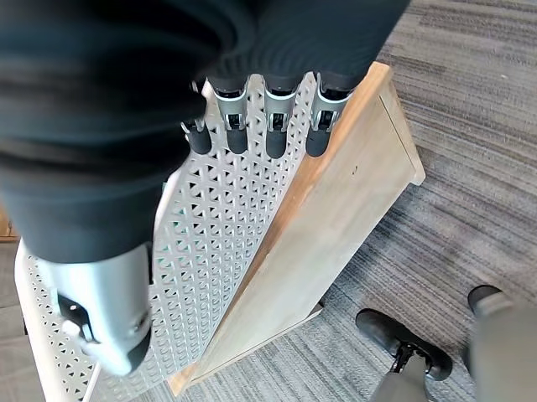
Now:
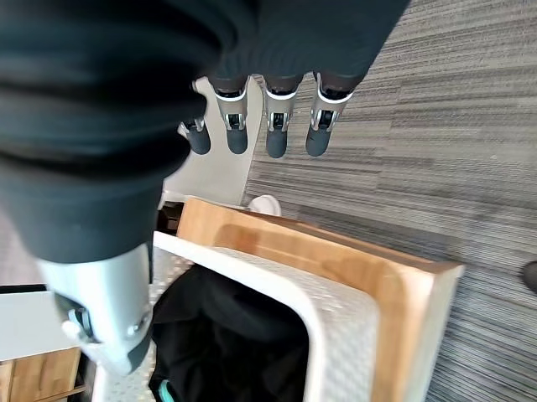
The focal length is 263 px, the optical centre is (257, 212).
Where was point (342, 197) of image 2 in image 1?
hidden
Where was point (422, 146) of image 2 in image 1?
[441, 51]
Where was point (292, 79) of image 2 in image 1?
on the gripper
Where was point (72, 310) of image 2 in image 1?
on the gripper
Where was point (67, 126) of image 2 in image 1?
on the gripper
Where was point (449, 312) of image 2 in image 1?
[398, 216]
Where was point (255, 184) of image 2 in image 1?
hidden
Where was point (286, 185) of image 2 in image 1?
hidden
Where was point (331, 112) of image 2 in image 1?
on the gripper
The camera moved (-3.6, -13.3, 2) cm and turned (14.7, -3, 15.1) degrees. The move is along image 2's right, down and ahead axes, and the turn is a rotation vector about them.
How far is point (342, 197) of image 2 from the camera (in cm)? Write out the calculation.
In image 1: hidden, so can't triangulate
Depth ~ 68.9 cm
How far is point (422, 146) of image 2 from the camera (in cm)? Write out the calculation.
In image 1: (441, 51)
Lens distortion: small
With the camera's turn undone = (441, 51) rotated by (-14.7, 3, -15.1) degrees = (400, 91)
Shift in y = 91 - 146 = -55 px
Pixels from centre = 91 - 212 = -121 px
Depth = (focal length * move down - pixels from centre * move ahead) / shift = (263 * (-13.3) - (-121) * 2) / (-55) = (-3497.9 - (-242)) / (-55) = -3255.9 / (-55) = 59.2 cm
